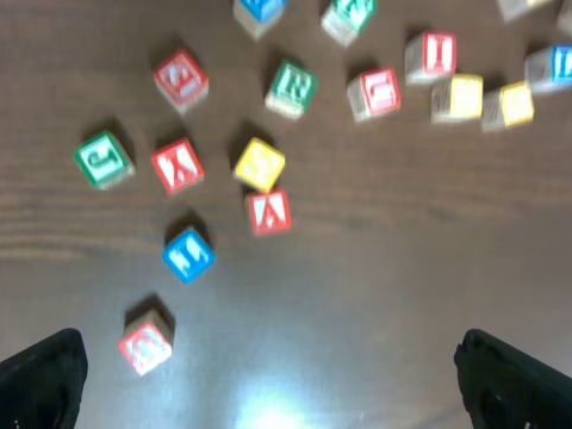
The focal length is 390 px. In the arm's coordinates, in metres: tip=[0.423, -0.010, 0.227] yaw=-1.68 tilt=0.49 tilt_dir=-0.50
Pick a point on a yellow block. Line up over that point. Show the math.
Yellow block: pixel (516, 93)
Spot straight below the gripper: (213, 256)
Error right in the picture ≈ 0.260 m
Error up in the picture ≈ 0.140 m
Picture right, in the arm's axes = (cos(yaw), sin(yaw)) = (cos(-1.68), sin(-1.68)) = (-0.109, -0.994)
Picture up, in the arm's axes = (-sin(yaw), cos(yaw)) = (0.994, -0.109)
Move = error right × picture right + error up × picture up = 0.260 × (-0.109, -0.994) + 0.140 × (0.994, -0.109) = (0.111, -0.274) m
Goal = tip + move = (0.423, -0.010) + (0.111, -0.274) = (0.534, -0.284) m
Distance to move = √(0.111² + (-0.274)²) = 0.296 m
Lined up before moving (within 0.02 m)? 0.296 ≥ 0.02, so no
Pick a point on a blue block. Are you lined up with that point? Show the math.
Blue block: pixel (187, 255)
Spot straight below the gripper: (213, 256)
Error right in the picture ≈ -0.019 m
Error up in the picture ≈ 0.001 m
Picture right, in the arm's axes = (cos(yaw), sin(yaw)) = (cos(-1.68), sin(-1.68)) = (-0.109, -0.994)
Picture up, in the arm's axes = (-sin(yaw), cos(yaw)) = (0.994, -0.109)
Move = error right × picture right + error up × picture up = -0.019 × (-0.109, -0.994) + 0.001 × (0.994, -0.109) = (0.003, 0.019) m
Goal = tip + move = (0.423, -0.010) + (0.003, 0.019) = (0.426, 0.009) m
Distance to move = √(0.003² + 0.019²) = 0.019 m
Lined up (within 0.02 m)? 0.019 < 0.02, so yes
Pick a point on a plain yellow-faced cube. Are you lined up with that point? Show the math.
Plain yellow-faced cube: pixel (259, 167)
Spot straight below the gripper: (213, 256)
Error right in the picture ≈ 0.034 m
Error up in the picture ≈ 0.068 m
Picture right, in the arm's axes = (cos(yaw), sin(yaw)) = (cos(-1.68), sin(-1.68)) = (-0.109, -0.994)
Picture up, in the arm's axes = (-sin(yaw), cos(yaw)) = (0.994, -0.109)
Move = error right × picture right + error up × picture up = 0.034 × (-0.109, -0.994) + 0.068 × (0.994, -0.109) = (0.064, -0.041) m
Goal = tip + move = (0.423, -0.010) + (0.064, -0.041) = (0.487, -0.051) m
Distance to move = √(0.064² + (-0.041)²) = 0.076 m
Lined up (within 0.02 m)? 0.076 ≥ 0.02, so no
